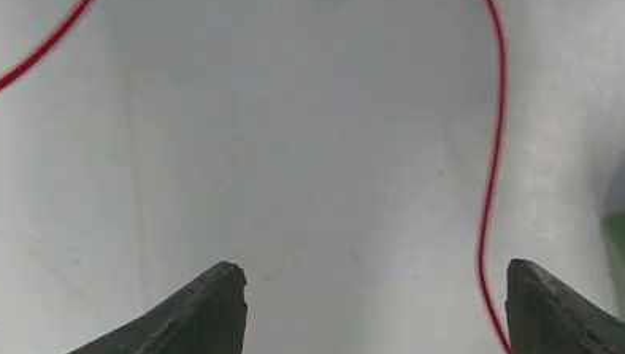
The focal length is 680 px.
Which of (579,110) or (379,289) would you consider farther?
(379,289)

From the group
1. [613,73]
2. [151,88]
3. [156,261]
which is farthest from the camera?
[156,261]

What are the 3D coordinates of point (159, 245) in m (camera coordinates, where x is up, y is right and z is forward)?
(-0.021, -0.047, 0.216)

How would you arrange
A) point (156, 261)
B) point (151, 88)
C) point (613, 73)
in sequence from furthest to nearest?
1. point (156, 261)
2. point (151, 88)
3. point (613, 73)

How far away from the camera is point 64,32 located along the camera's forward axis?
19.6 cm

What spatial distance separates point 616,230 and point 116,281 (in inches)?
6.04

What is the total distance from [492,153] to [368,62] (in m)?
0.04

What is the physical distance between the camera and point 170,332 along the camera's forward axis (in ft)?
0.33

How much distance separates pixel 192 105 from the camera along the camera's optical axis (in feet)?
0.65

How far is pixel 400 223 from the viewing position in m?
0.20

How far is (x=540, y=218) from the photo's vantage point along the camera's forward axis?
0.640 ft

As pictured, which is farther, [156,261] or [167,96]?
[156,261]

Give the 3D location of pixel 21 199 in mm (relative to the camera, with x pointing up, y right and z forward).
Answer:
(-7, -88, 217)

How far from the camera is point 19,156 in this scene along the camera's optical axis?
0.695 ft

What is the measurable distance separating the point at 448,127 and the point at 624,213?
5.7cm

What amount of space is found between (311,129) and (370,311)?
0.06 m

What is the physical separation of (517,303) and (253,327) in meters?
0.11

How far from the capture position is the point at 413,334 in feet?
0.71

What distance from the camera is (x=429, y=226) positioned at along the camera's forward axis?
20.1 cm

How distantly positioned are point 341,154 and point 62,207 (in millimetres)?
88

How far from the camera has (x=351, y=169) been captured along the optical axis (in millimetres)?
198

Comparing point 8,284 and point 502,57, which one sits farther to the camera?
point 8,284

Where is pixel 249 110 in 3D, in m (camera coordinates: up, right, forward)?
(0.019, -0.017, 0.196)
